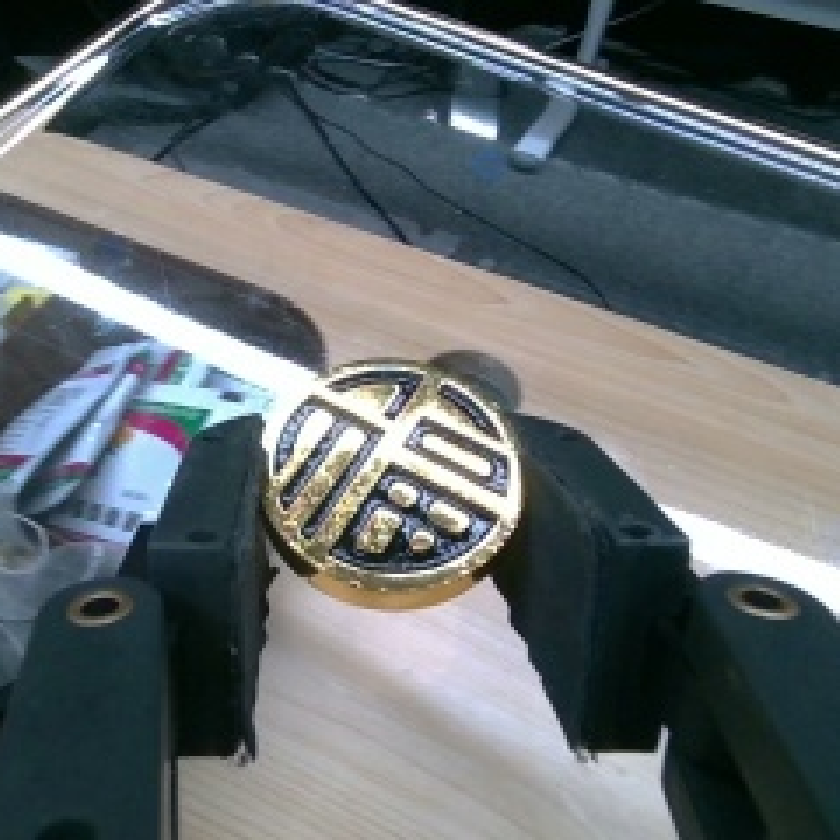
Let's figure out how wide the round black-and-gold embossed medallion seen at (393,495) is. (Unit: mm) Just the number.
30
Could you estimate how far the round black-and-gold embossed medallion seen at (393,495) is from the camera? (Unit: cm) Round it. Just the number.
9
